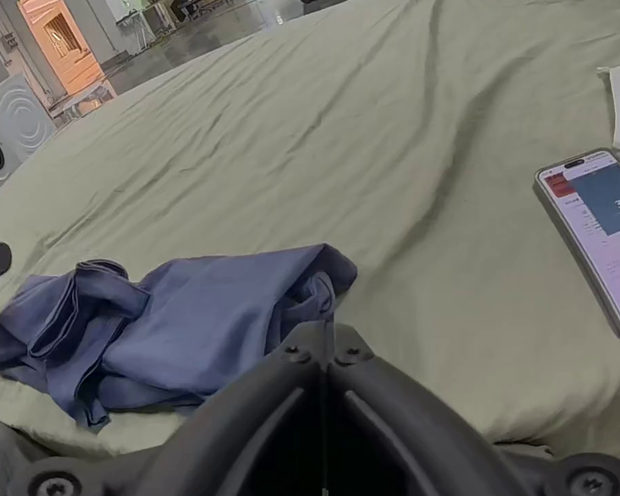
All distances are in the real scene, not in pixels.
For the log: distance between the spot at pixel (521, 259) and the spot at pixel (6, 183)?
151.1 cm
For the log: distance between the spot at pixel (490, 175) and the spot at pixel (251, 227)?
22.1 cm
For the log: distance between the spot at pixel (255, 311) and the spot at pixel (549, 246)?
19.1 cm
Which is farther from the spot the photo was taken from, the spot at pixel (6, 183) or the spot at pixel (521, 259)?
The spot at pixel (6, 183)
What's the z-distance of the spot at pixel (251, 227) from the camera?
37.1 cm
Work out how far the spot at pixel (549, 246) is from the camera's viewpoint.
22.9 cm
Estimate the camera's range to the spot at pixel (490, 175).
29.2 cm
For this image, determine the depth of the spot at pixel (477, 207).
27.7 cm
